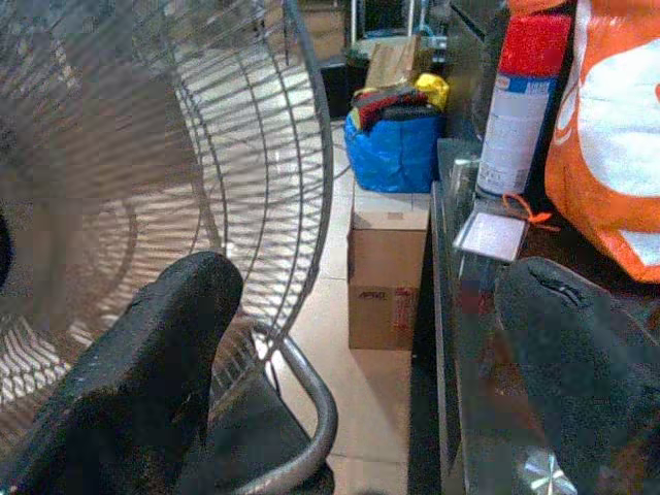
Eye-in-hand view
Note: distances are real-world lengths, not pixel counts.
Q1. Please determine how far apart the spot at pixel (24, 347) and the spot at pixel (203, 384) are. Answer in a sentence.
A1. My estimate is 24.2 cm.

Q2. Range to the spot at pixel (314, 225)? Tell me briefly.
A2. 30.4 cm or so.

Q3. Distance of the spot at pixel (231, 209) relative to the spot at pixel (533, 15)? Answer in a sentence.
A3. I get 37.7 cm.

Q4. What depth would a depth sensor at the camera report for the spot at pixel (441, 422)? Tell me briefly.
A4. Somewhere near 34.2 cm.

Q5. From the camera, how far is the spot at pixel (533, 15)? Tell me briefly.
A5. Looks like 43.0 cm.

